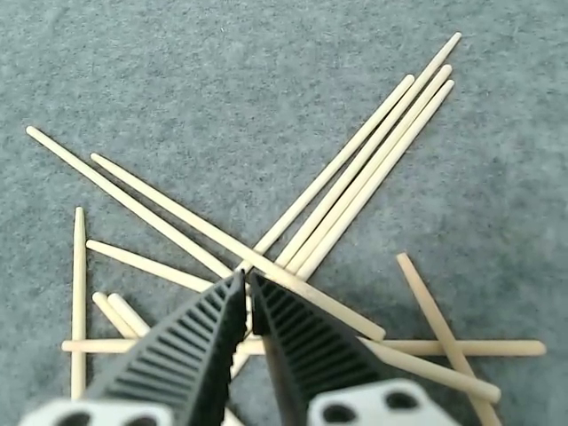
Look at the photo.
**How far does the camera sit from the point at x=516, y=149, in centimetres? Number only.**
18.5

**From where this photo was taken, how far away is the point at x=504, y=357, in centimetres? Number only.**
15.0

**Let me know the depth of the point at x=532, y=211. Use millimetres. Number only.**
173

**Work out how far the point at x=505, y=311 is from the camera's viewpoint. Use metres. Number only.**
0.158

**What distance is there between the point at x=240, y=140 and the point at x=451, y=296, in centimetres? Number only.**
11.9

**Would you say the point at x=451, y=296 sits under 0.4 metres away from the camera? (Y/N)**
Y

